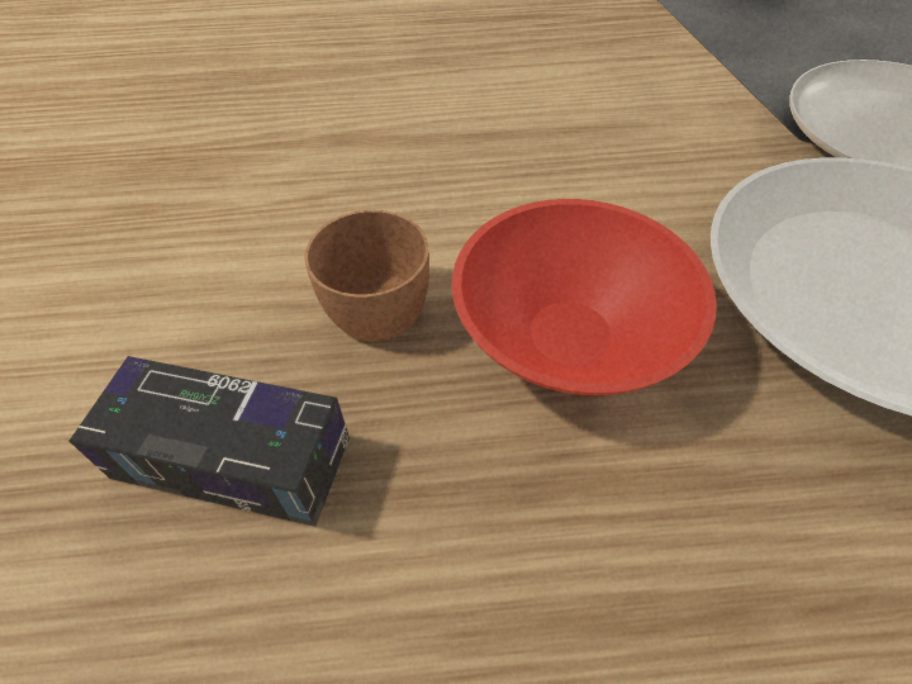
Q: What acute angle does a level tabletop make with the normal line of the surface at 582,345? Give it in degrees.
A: 90
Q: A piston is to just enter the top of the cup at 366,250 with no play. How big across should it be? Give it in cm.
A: 6
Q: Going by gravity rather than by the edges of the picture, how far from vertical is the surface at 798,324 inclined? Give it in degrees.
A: 90
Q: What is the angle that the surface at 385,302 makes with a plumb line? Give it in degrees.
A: 1
